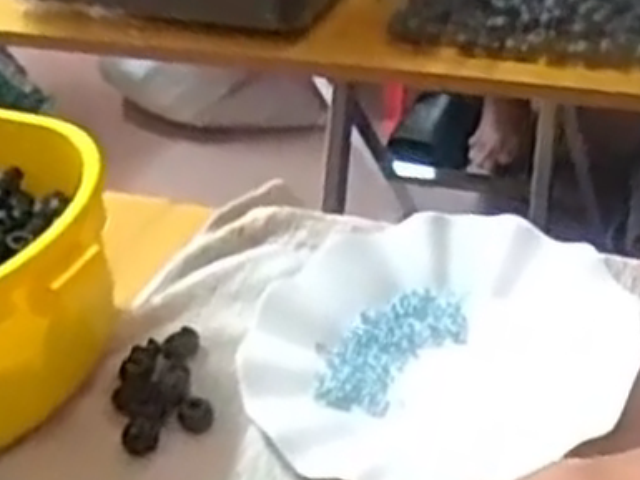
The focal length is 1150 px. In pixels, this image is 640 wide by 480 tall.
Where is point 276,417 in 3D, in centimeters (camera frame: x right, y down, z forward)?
(-1.7, 7.9, 53.3)

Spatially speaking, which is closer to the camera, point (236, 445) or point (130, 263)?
point (236, 445)

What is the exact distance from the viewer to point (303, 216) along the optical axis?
2.213 ft

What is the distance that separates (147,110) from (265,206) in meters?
1.095

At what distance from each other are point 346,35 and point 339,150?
363 mm

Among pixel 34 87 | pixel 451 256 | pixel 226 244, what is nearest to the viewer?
pixel 451 256

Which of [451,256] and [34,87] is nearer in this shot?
[451,256]

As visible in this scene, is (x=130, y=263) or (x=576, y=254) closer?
(x=576, y=254)

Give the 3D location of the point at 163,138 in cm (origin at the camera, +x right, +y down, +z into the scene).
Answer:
(-22.7, -15.4, 178.3)

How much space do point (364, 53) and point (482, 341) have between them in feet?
1.108

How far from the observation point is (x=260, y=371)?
0.548m

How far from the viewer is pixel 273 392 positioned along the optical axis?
1.788 ft

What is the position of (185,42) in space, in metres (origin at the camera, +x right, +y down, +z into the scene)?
(-0.100, -0.152, 0.902)

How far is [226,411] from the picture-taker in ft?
1.840

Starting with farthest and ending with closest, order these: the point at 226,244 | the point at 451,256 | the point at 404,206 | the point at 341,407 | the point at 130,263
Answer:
the point at 404,206, the point at 130,263, the point at 226,244, the point at 451,256, the point at 341,407

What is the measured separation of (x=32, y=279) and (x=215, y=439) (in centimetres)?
11.1

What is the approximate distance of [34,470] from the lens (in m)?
0.551

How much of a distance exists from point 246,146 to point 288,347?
1.205 metres

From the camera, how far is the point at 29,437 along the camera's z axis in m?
0.564

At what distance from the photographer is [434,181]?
1461 mm

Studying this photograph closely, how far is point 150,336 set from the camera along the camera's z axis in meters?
0.602

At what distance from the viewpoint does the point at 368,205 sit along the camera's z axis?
148.0 centimetres

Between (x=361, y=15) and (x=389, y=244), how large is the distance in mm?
307
